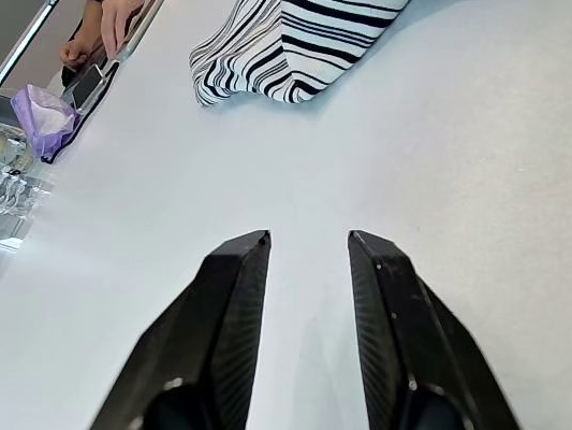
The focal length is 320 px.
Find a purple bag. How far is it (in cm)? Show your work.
Position in the image: (40, 118)
Edges: (16, 92), (65, 141)
Size in pixels = √((65 - 16)² + (141 - 92)²) = 69 px
Actual size ≈ 11.5 cm
Depth = focal length · actual size / size in pixels = 320 · 11.5 / 69 = 53.3 cm
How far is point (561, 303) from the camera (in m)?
0.094
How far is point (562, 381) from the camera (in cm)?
8.8
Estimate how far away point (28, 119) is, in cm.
55.1
